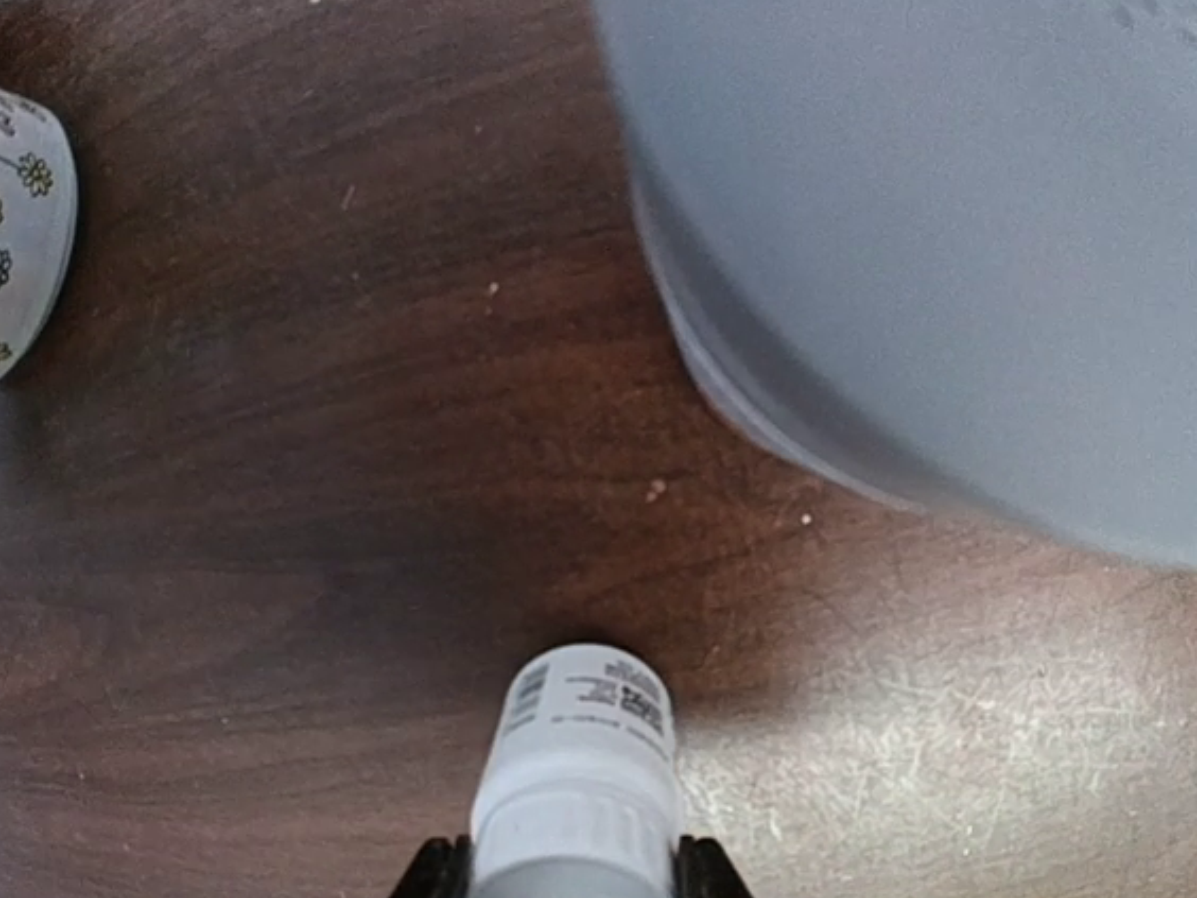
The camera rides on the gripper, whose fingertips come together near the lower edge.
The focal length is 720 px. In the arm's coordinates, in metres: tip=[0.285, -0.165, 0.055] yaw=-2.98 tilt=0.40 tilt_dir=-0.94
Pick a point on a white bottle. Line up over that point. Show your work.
White bottle: at (578, 797)
Where the gripper would land: (570, 875)
Offset right in the picture ≈ 0.002 m
Offset up in the picture ≈ 0.015 m
Picture right, in the arm's axes = (cos(yaw), sin(yaw)) = (cos(-2.98), sin(-2.98)) = (-0.987, -0.161)
Picture up, in the arm's axes = (-sin(yaw), cos(yaw)) = (0.161, -0.987)
Move = offset right × picture right + offset up × picture up = 0.002 × (-0.987, -0.161) + 0.015 × (0.161, -0.987) = (0.000, -0.015) m
Goal = tip + move = (0.285, -0.165) + (0.000, -0.015) = (0.285, -0.180) m
Distance to move = √(0.000² + (-0.015)²) = 0.015 m
Lined up before the move (within 0.02 m)? 0.015 < 0.02, so yes
